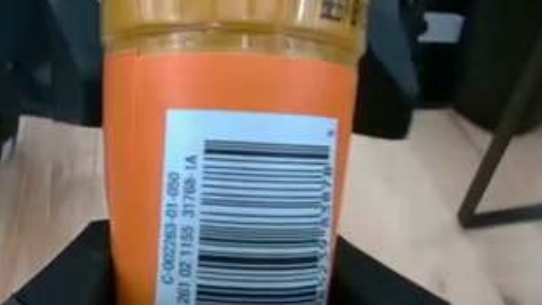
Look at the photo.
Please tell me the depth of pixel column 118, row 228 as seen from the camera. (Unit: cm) ~8.4 cm.
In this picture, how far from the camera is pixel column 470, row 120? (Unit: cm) ~46.7 cm.
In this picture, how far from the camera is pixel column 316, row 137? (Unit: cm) ~8.2 cm.
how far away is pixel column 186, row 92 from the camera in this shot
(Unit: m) ~0.078 m.
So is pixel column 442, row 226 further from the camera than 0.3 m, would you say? Yes.
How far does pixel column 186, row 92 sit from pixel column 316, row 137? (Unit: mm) ~19 mm.
